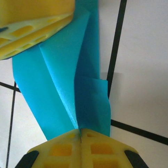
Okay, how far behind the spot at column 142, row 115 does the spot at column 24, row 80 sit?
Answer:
~3.8 centimeters
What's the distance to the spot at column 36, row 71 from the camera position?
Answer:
~11.5 centimeters
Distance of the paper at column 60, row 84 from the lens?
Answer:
~10.0 centimeters
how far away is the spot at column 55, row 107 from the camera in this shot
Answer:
~11.0 centimeters
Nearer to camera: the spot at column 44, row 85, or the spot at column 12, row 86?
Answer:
the spot at column 44, row 85
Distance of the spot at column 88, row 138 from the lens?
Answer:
~7.5 centimeters
